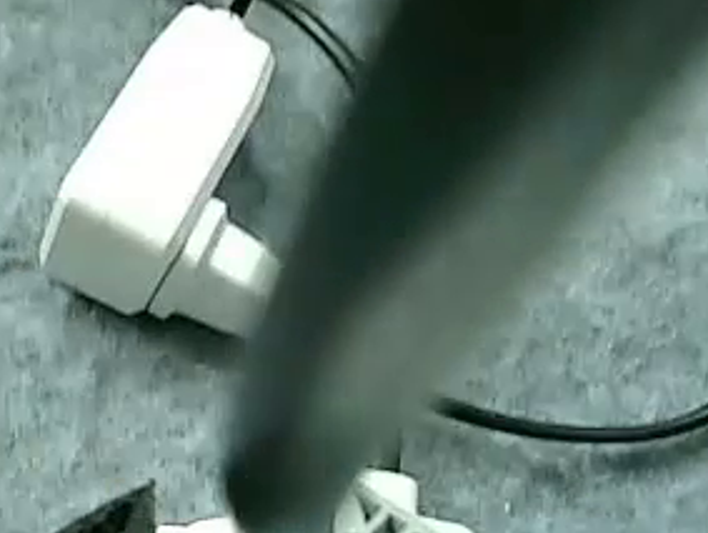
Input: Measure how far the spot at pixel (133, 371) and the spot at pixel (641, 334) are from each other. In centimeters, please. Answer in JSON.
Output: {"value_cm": 9.6}
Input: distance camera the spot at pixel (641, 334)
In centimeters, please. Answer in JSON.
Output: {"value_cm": 21.9}
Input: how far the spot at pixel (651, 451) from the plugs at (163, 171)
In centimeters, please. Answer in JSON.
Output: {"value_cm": 10.2}
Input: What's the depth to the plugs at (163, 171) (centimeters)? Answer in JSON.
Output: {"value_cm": 17.7}
